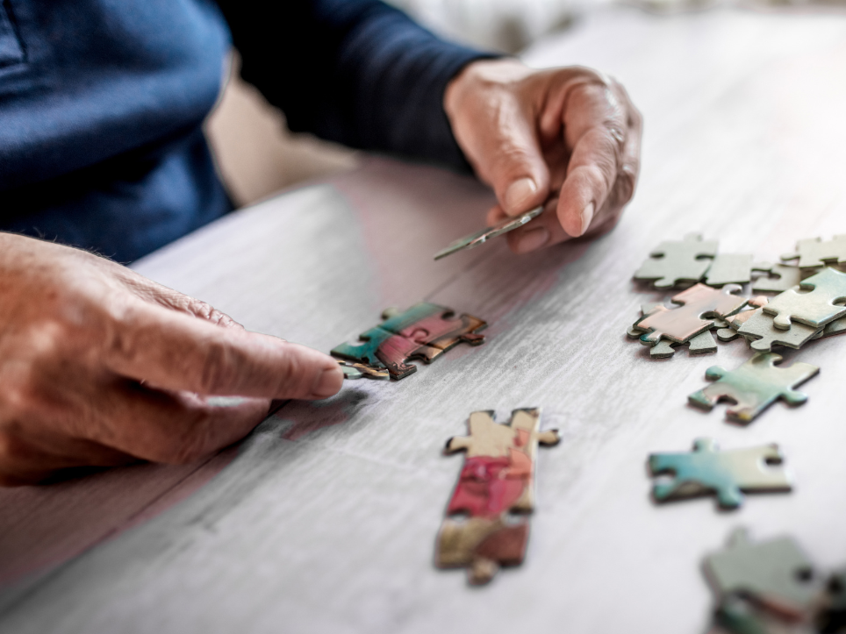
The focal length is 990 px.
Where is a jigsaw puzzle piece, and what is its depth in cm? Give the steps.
Position in the image: (717, 472)
Edges: (650, 474), (785, 470)
Span in pixels = sqrt((785 - 650)^2 + (474 - 470)^2) = 135 px
True span: about 3.7 cm
Distance from the camera = focal length * true span / span in pixels = 990 * 3.7 / 135 = 27.1 cm
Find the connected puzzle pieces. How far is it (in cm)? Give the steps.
Position in the image: (492, 494)
Edges: (469, 581), (519, 409)
Span in pixels = sqrt((519 - 469)^2 + (581 - 409)^2) = 179 px
True span: about 5.0 cm
Distance from the camera = focal length * true span / span in pixels = 990 * 5.0 / 179 = 27.7 cm
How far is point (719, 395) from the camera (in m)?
0.30
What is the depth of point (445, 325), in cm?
36.3
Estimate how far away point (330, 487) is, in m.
0.29
